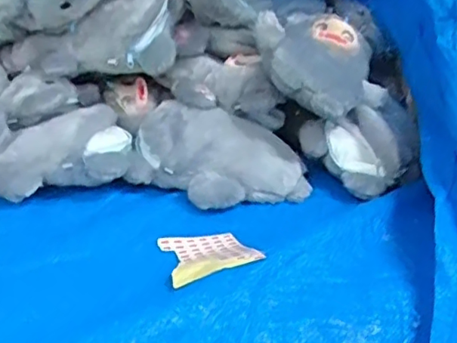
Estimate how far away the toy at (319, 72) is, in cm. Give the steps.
Edge pixels: (257, 46), (370, 46)
Actual size ≈ 13.2 cm
Apparent size = 370 - 257 = 113 px
Focal length ≈ 560 px
Distance from the camera = focal length * actual size / apparent size = 560 * 13.2 / 113 = 65.4 cm
